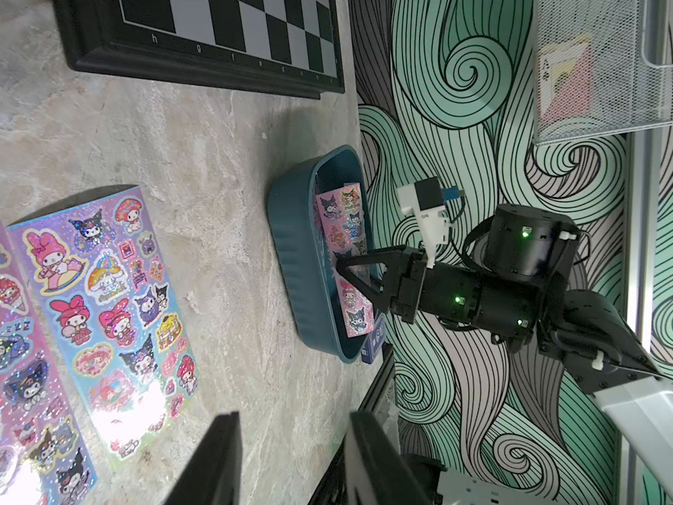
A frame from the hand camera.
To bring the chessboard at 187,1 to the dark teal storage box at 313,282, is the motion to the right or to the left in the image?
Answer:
right
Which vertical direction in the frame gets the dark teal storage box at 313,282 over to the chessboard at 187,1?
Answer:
up
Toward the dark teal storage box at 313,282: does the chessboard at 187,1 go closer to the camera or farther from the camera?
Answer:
farther
